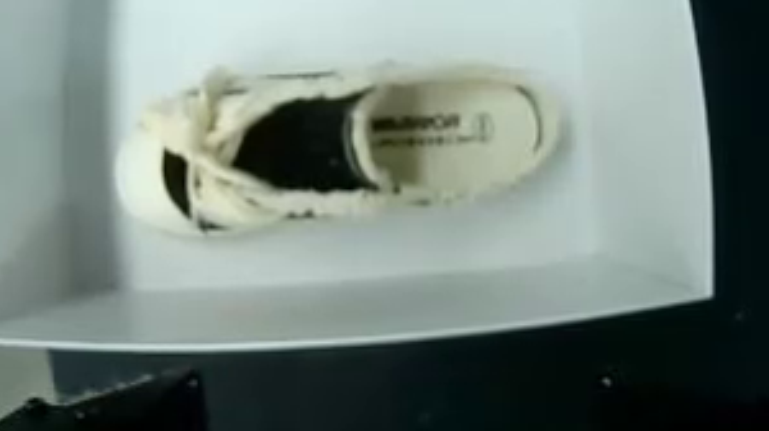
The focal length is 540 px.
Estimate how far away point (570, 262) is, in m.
0.327
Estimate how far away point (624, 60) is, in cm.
27.7
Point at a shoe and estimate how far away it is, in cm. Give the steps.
Pixel: (237, 152)
Edges: (331, 72), (341, 215)
Size in pixels = sqrt((341 - 331)^2 + (215 - 72)^2) = 143 px
Physical size ≈ 6.8 cm
Distance from the camera = focal length * physical size / size in pixels = 540 * 6.8 / 143 = 25.7 cm
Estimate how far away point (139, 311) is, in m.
0.271
